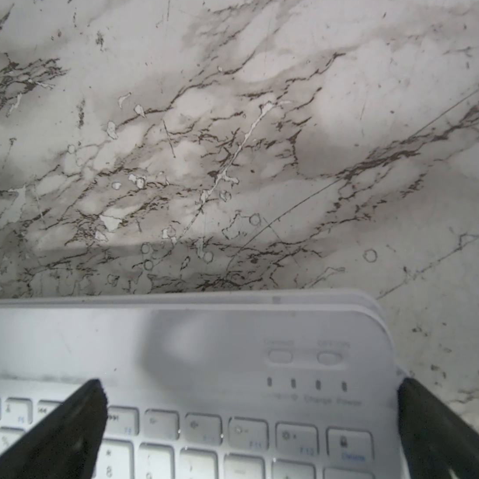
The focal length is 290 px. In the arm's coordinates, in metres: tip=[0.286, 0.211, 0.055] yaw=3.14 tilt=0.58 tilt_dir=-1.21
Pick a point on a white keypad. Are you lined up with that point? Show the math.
White keypad: pixel (247, 430)
Going straight down, the gripper lands at: (254, 397)
Offset right in the picture ≈ -0.002 m
Offset up in the picture ≈ -0.010 m
Picture right, in the arm's axes = (cos(yaw), sin(yaw)) = (cos(3.14), sin(3.14)) = (-1.000, 0.002)
Picture up, in the arm's axes = (-sin(yaw), cos(yaw)) = (-0.002, -1.000)
Move = offset right × picture right + offset up × picture up = -0.002 × (-1.000, 0.002) + (-0.010) × (-0.002, -1.000) = (0.002, 0.010) m
Goal = tip + move = (0.286, 0.211) + (0.002, 0.010) = (0.288, 0.221) m
Length of the move = √(0.002² + 0.010²) = 0.010 m
Lined up (within 0.02 m)? 0.010 < 0.02, so yes
